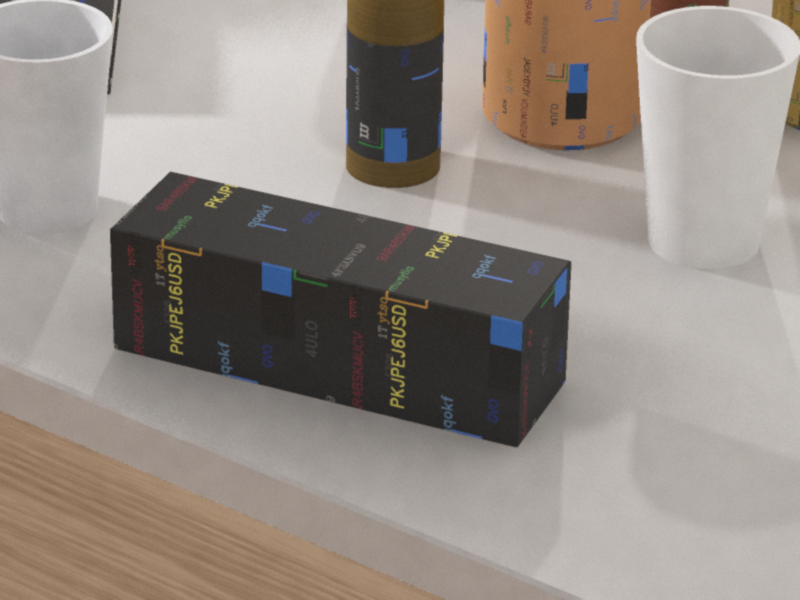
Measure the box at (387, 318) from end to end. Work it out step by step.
Real size ≈ 21.4 cm
Opposite edges: (111, 257), (566, 359)
Apparent size = sqrt((566 - 111)^2 + (359 - 257)^2) = 466 px
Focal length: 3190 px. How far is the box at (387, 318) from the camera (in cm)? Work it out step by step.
Distance from the camera = focal length * real size / apparent size = 3190 * 21.4 / 466 = 146.5 cm
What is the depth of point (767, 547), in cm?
136.4
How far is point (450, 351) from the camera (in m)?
1.416
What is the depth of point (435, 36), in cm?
160.1
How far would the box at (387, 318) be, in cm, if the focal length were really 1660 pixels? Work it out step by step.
Distance from the camera = focal length * real size / apparent size = 1660 * 21.4 / 466 = 76.2 cm
